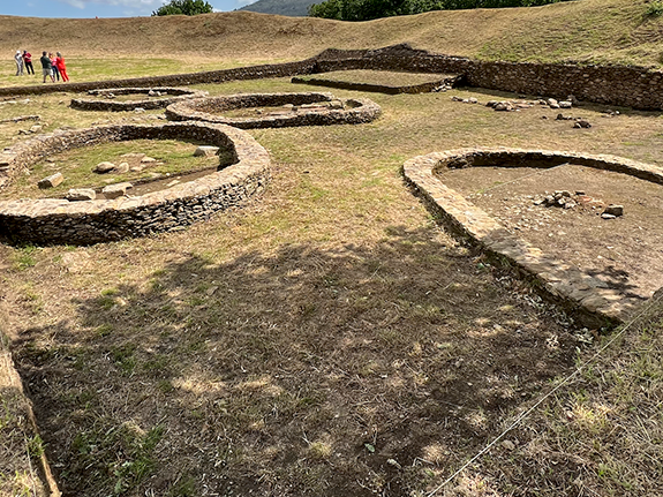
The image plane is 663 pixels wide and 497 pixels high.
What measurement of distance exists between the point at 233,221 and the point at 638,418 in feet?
20.8

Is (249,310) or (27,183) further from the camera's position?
(27,183)

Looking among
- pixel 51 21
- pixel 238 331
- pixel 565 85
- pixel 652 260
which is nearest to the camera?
pixel 238 331

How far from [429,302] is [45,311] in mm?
4541

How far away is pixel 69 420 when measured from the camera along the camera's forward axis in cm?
399

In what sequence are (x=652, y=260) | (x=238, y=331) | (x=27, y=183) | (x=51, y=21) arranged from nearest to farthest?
1. (x=238, y=331)
2. (x=652, y=260)
3. (x=27, y=183)
4. (x=51, y=21)

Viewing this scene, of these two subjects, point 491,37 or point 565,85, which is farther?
point 491,37

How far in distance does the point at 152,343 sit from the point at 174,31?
3795cm

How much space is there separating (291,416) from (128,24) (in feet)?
139

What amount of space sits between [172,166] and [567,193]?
8254 millimetres

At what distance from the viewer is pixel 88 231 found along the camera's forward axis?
706 centimetres

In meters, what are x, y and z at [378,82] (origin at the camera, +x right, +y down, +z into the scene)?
(2.22, -7.83, 21.42)

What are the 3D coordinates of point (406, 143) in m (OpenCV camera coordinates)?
(2.03, -2.86, 12.40)

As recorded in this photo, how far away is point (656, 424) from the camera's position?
108 inches

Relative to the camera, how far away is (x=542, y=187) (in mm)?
8880

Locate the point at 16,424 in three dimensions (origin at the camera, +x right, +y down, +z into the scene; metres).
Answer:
(-2.11, 1.18, 3.14)

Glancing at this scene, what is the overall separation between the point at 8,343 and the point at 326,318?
10.1 ft

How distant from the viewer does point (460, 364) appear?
4497 mm

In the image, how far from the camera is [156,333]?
503 centimetres

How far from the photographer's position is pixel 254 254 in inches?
265

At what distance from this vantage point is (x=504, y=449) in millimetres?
2786

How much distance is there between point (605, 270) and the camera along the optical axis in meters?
5.90

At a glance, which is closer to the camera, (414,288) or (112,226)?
(414,288)
